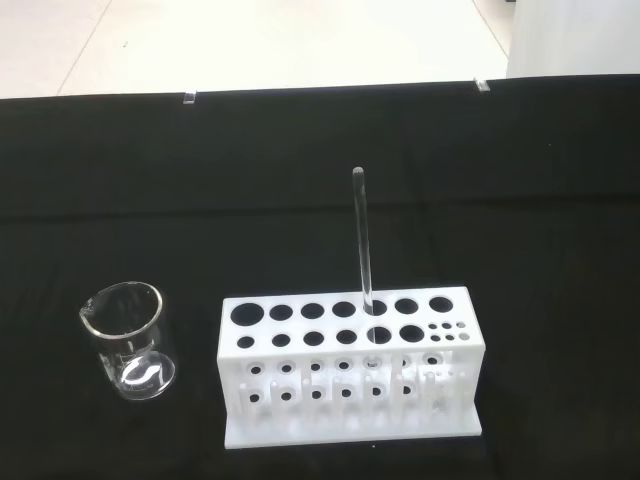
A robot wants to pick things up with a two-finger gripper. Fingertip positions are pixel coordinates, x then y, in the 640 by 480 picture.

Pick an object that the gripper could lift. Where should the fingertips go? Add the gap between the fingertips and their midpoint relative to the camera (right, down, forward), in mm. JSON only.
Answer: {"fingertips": [[78, 346], [177, 312]], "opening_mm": 90, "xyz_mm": [-178, 82, 564]}

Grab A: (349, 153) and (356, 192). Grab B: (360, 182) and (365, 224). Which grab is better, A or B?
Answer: B

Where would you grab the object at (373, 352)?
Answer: [[348, 191], [351, 215]]

